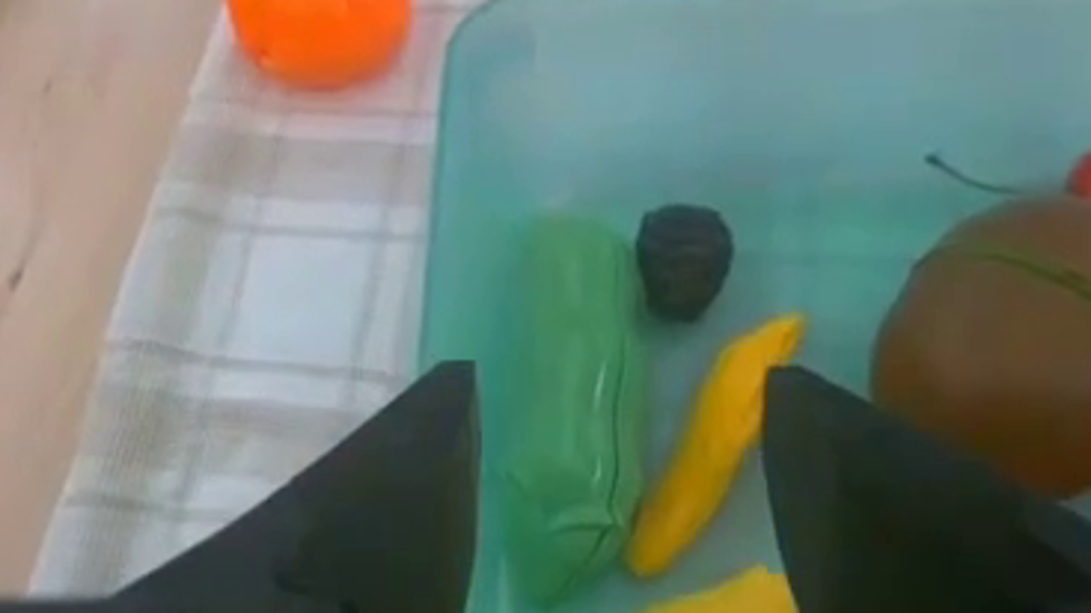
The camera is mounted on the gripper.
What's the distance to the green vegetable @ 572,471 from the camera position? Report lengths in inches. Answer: It's about 7.6 inches away.
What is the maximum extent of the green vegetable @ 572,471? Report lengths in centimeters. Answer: around 8.3 centimeters
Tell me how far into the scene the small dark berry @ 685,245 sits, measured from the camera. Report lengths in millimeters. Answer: Depth: 222 millimeters.
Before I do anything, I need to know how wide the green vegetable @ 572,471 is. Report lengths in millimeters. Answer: Roughly 28 millimeters.
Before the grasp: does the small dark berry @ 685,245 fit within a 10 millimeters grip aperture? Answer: nope
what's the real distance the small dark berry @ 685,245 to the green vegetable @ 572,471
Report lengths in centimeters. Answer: Just about 6.1 centimeters.
